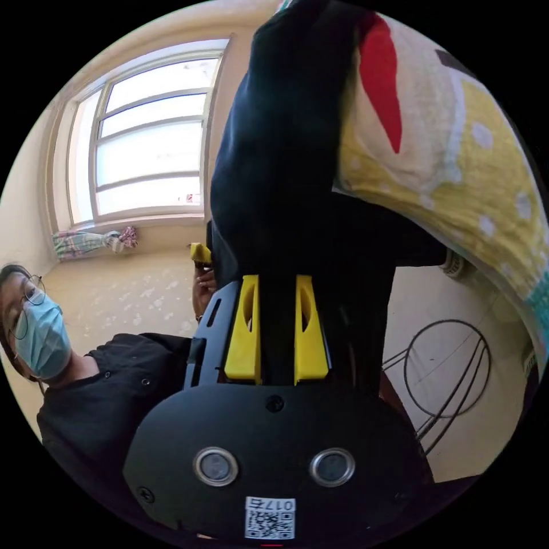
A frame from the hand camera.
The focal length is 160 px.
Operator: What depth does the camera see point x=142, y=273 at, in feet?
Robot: Maybe 4.2 ft.
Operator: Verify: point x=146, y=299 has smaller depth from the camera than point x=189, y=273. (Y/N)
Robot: Y
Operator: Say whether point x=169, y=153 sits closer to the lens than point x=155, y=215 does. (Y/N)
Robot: Y
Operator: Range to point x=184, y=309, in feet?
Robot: Depth: 3.4 ft.
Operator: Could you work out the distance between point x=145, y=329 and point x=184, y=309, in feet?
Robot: Roughly 1.1 ft in a straight line.
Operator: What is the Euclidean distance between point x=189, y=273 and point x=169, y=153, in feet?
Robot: I get 4.6 ft.
